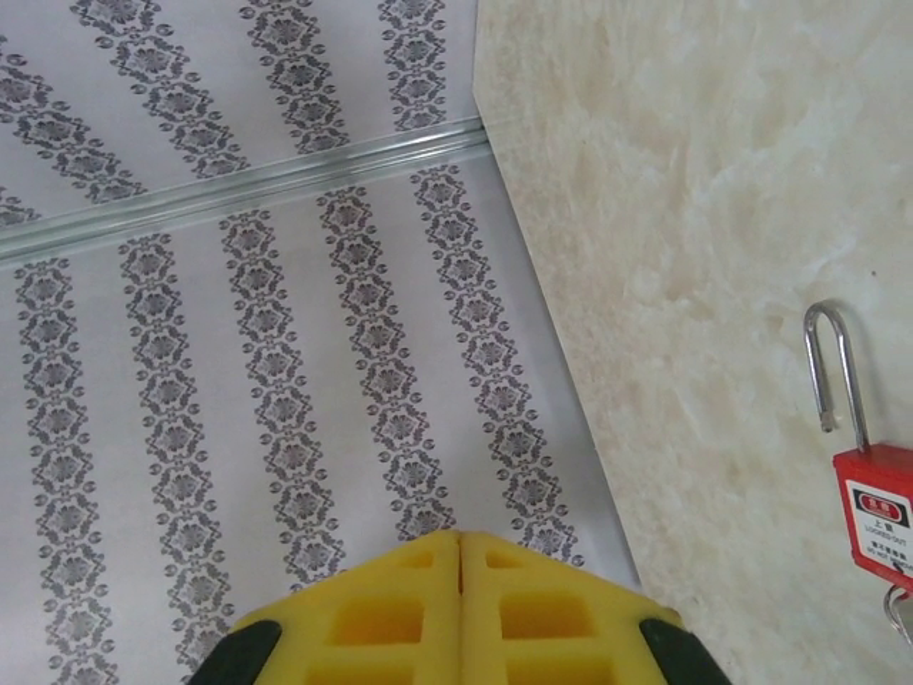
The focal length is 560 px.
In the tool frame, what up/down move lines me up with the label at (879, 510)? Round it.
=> down: 7 centimeters
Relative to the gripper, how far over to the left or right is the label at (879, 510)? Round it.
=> right: 15 centimeters
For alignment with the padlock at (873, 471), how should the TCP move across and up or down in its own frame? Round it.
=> right: 15 centimeters and down: 5 centimeters
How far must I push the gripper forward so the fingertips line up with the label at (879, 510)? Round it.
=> 9 centimeters
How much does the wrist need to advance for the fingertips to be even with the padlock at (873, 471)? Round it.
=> 9 centimeters
